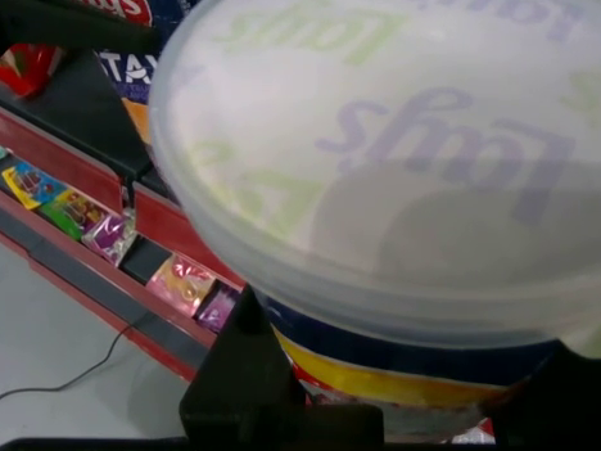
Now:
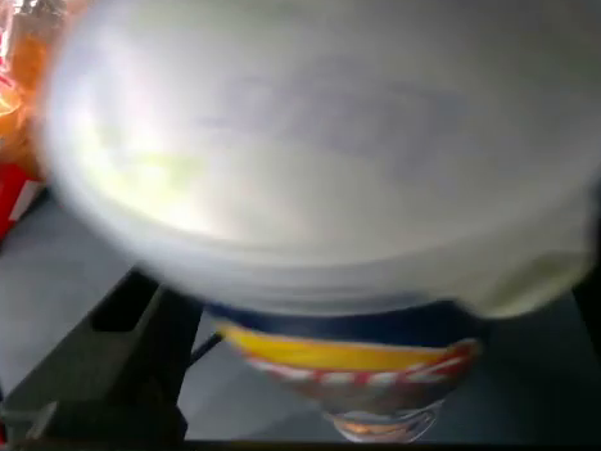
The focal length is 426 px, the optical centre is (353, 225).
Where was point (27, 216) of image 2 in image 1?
[58, 74]
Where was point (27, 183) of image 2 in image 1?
[55, 48]
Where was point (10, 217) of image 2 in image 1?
[48, 72]
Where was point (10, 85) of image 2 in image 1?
out of view
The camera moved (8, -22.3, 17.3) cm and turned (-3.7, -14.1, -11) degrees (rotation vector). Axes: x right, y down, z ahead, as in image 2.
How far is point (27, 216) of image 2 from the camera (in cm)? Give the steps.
Same point in image 1: (58, 74)
Lens distortion: small
Without the rotation = (58, 74) rotated by (3.7, 14.1, 11) degrees = (219, 22)
Parallax in y = 22 - 216 = -194 px
Pixels from centre = 22 - 225 = -203 px
Depth = (focal length · move down - pixels from centre · move ahead) / parallax = (426 · (-22.3) - (-203) · 17.3) / (-194) = (-9499.8 - (-3511.9)) / (-194) = -5987.9 / (-194) = 30.9 cm
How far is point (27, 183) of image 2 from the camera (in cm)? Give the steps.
Same point in image 1: (55, 48)
Lens distortion: small
Without the rotation = (55, 48) rotated by (3.7, 14.1, 11) degrees = (220, -2)
Parallax in x = 220 - 27 = 193 px
Pixels from centre = 220 - 353 = -133 px
Depth = (focal length · move right - pixels from centre · move ahead) / parallax = (426 · 8 - (-133) · 17.3) / 193 = (3408 - (-2300.9)) / 193 = 5708.9 / 193 = 29.6 cm
